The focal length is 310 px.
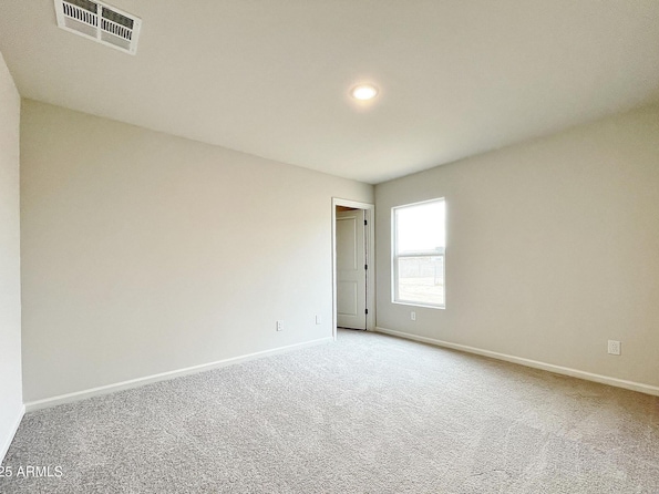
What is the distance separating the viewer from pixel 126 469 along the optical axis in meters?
1.77

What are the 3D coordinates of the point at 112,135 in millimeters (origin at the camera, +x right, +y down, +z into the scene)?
(-1980, -1018, 2888)

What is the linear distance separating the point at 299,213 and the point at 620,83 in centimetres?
332

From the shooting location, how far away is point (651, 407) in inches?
93.6

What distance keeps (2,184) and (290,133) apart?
2193mm

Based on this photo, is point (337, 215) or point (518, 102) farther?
point (337, 215)

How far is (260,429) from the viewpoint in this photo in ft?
7.13

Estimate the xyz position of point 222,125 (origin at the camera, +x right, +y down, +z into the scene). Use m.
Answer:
(-1.03, -1.17, 3.02)

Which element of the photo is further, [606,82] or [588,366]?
[588,366]

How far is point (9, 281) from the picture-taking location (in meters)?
2.15

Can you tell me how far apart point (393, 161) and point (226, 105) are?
2.20 m

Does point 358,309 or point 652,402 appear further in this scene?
point 358,309

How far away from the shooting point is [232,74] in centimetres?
221

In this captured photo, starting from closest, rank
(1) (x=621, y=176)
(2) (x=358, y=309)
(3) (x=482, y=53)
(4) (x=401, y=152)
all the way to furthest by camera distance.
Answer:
(3) (x=482, y=53) < (1) (x=621, y=176) < (4) (x=401, y=152) < (2) (x=358, y=309)

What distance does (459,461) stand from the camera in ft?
5.85

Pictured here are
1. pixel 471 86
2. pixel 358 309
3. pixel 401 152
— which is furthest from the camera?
pixel 358 309

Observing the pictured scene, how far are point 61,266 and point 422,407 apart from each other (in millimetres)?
3154

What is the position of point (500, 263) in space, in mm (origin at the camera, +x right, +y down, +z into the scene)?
(1998, 187, 3617)

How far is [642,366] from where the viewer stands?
265 centimetres

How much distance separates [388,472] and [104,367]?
2.55 metres

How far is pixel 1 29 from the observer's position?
70.4 inches

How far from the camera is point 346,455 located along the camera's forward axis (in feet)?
6.07

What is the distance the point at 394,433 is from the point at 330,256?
2.79 metres
